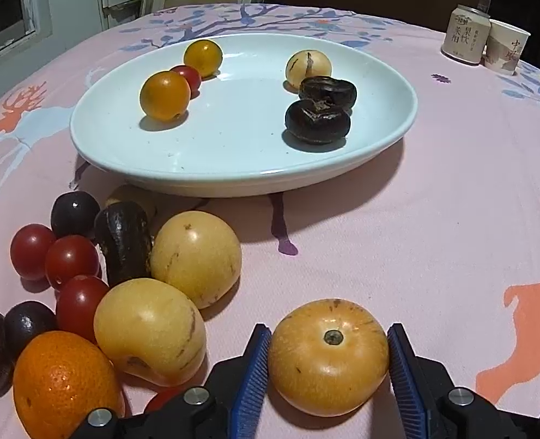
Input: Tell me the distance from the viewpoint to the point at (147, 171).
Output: roughly 14.8 cm
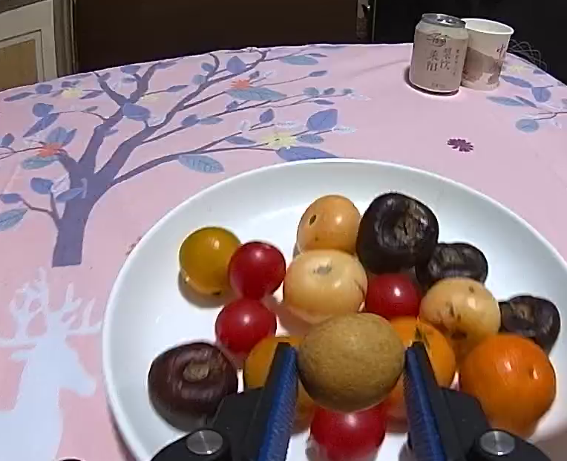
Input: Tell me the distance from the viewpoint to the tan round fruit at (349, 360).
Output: roughly 10.7 cm
